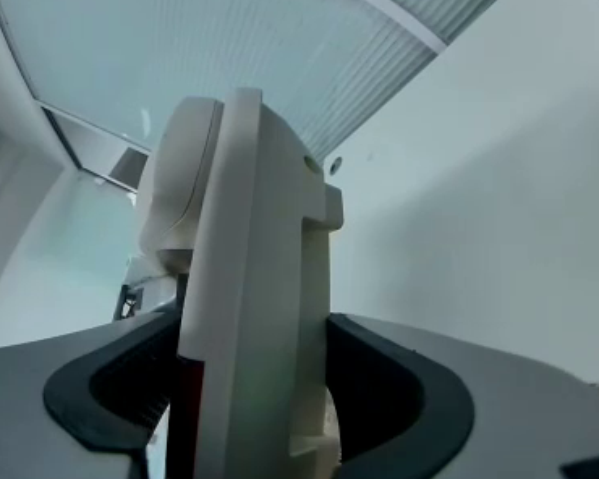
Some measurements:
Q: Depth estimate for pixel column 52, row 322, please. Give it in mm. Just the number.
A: 1325
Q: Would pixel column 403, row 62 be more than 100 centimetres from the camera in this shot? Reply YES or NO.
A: NO
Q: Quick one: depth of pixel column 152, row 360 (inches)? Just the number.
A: 2.9
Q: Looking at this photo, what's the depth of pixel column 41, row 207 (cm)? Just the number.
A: 137.2
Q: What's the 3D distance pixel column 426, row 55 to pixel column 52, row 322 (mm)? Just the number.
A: 2627
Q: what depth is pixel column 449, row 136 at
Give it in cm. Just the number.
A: 37.0
